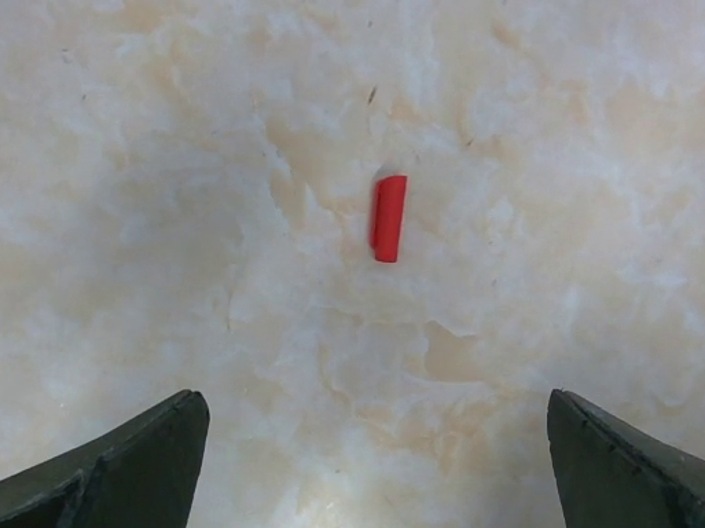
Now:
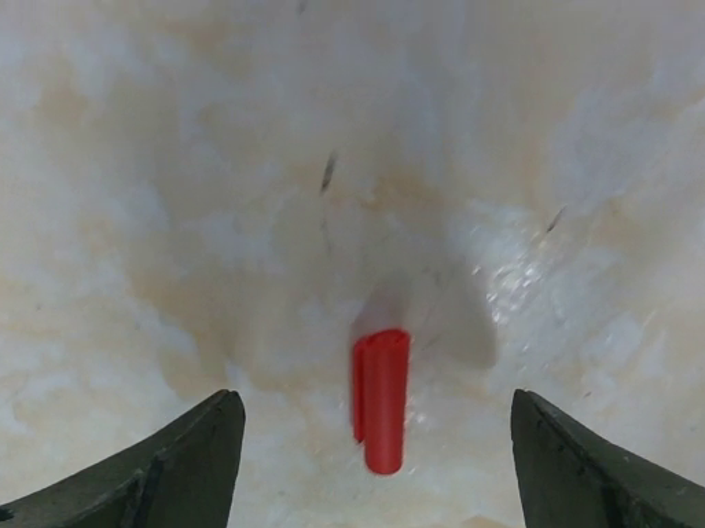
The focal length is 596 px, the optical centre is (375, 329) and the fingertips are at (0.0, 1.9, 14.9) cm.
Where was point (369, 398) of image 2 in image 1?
[383, 211]
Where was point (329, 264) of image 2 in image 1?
[367, 140]
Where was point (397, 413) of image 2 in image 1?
[398, 223]
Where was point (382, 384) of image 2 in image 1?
[391, 205]
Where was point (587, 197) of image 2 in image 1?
[484, 132]
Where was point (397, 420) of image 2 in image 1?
[397, 227]
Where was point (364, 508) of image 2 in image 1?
[368, 303]
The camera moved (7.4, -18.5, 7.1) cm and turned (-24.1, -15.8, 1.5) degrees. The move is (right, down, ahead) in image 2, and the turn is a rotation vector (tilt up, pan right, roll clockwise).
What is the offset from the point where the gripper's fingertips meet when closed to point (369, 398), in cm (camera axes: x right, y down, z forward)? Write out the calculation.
Same point in image 1: (383, 211)
Lens distortion: small
With the camera's turn undone = (383, 211) rotated by (24.1, 15.8, -1.5) degrees = (567, -112)
Disparity in y = -112 - 398 = -510 px
Pixels from centre = -112 - 329 = -441 px
Depth = (focal length * move down - pixels from centre * move ahead) / disparity = (596 * (-18.5) - (-441) * 7.1) / (-510) = (-11026 - (-3131.1)) / (-510) = -7894.9 / (-510) = 15.5 cm
Right of the camera = (x - centre x) * depth / focal length = (369 - 375) * 15.5 / 596 = -0.2 cm
Down from the camera = (y - centre y) * depth / focal length = (398 - 329) * 15.5 / 596 = 1.8 cm
From the fingertips = (right, down, depth) - fingertips = (-0.2, 1.8, 15.5) - (0.0, 1.9, 14.9) = (-0.2, -0.1, 0.6) cm
Between the fingers? yes
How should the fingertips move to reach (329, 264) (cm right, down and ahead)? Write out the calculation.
Same point in image 1: (367, 140)
Lens distortion: small
With the camera's turn undone = (367, 140) rotated by (24.1, 15.8, -1.5) degrees = (549, -222)
Disparity in y = -222 - 264 = -486 px
Pixels from centre = -222 - 329 = -551 px
Depth = (focal length * move down - pixels from centre * move ahead) / disparity = (596 * (-18.5) - (-551) * 7.1) / (-486) = (-11026 - (-3912.1)) / (-486) = -7113.9 / (-486) = 14.6 cm
Right of the camera = (x - centre x) * depth / focal length = (329 - 375) * 14.6 / 596 = -1.1 cm
Down from the camera = (y - centre y) * depth / focal length = (264 - 329) * 14.6 / 596 = -1.6 cm
From the fingertips = (right, down, depth) - fingertips = (-1.1, -1.6, 14.6) - (0.0, 1.9, 14.9) = (-1.1, -3.5, -0.3) cm
Between the fingers? no
